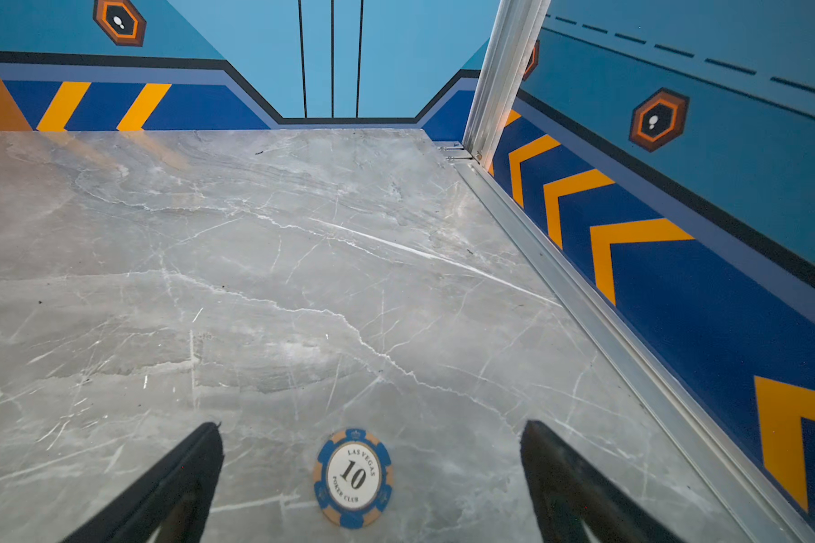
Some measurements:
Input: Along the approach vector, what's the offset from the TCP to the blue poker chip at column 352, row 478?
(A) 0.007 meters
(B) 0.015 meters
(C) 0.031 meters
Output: C
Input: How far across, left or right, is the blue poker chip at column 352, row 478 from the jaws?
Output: Left: 0.007 meters.
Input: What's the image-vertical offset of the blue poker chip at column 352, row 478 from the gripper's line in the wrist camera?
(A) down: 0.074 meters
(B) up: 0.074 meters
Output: A
